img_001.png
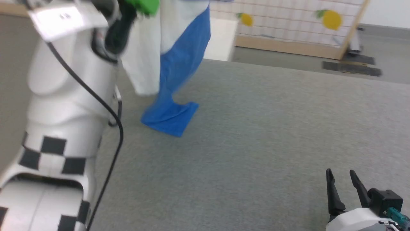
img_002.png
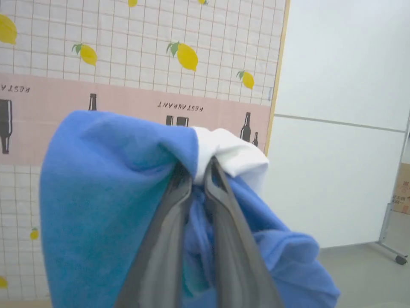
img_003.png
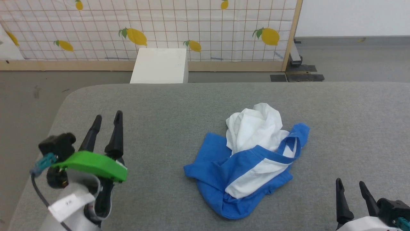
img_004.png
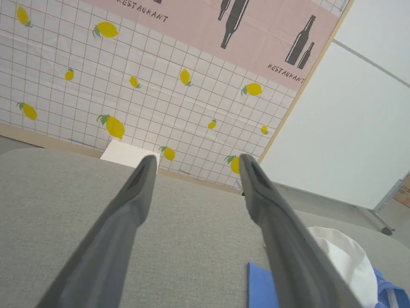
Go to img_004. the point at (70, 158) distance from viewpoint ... 1.3 feet.
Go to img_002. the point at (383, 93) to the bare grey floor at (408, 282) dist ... 4.3 feet.
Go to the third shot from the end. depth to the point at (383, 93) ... 4.0 feet.
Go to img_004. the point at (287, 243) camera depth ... 0.3 feet.
